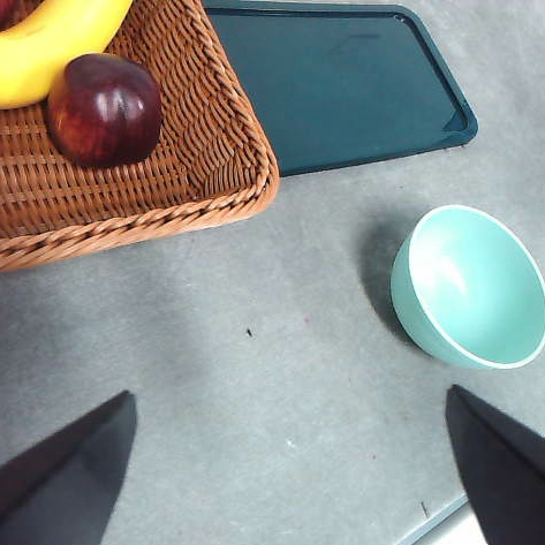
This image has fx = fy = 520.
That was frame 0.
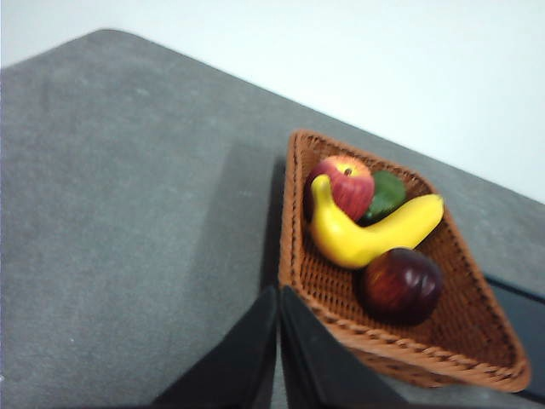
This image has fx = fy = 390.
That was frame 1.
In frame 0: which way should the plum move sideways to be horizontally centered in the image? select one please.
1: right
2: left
1
